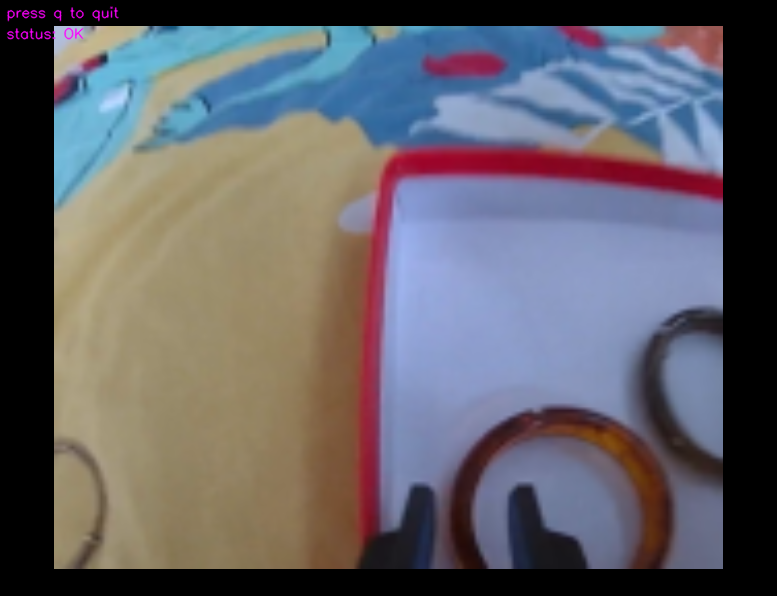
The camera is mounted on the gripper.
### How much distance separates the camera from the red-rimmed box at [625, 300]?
That's 173mm.

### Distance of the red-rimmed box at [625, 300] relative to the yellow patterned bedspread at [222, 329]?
I'd say 172mm.

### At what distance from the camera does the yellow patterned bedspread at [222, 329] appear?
About 185mm.

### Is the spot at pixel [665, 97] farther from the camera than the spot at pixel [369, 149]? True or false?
true

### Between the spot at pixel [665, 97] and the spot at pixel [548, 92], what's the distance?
I get 111mm.

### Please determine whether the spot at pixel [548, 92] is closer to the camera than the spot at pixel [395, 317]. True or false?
false

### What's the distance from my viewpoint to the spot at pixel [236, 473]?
I'd say 148mm.

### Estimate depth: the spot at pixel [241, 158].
The spot at pixel [241, 158] sits about 254mm away.

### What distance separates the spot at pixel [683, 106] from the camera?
About 268mm.

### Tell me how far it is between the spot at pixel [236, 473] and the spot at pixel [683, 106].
About 367mm, straight-line.

